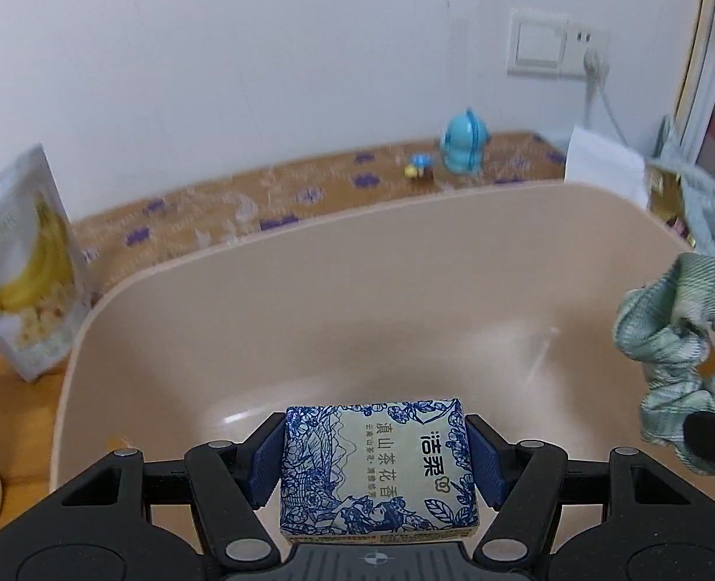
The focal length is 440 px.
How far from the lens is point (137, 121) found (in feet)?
1.359

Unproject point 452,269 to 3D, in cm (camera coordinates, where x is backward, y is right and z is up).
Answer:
(-24.6, 5.4, 1.3)

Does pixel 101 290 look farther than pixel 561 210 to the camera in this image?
Yes

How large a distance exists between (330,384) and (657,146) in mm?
744

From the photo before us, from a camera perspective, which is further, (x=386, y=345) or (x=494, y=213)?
(x=386, y=345)

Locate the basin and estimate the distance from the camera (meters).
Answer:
(320, 311), 0.237 meters

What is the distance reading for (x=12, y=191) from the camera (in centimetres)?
23.5

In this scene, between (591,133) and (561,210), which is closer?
(561,210)

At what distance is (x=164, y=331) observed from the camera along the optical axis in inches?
8.13

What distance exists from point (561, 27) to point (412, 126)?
25.6 cm

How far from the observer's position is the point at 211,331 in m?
0.220

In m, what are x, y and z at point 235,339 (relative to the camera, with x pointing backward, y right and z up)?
(-0.230, -0.067, -0.026)

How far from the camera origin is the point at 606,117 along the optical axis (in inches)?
22.60

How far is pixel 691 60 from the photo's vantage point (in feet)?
1.674

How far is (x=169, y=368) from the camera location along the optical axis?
0.219 metres

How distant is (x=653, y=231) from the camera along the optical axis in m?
0.203

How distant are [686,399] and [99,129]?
54.6 centimetres

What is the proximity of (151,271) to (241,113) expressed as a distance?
1.070ft

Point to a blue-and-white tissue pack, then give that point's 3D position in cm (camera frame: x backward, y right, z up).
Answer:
(378, 472), at (-11.9, 0.6, -5.3)
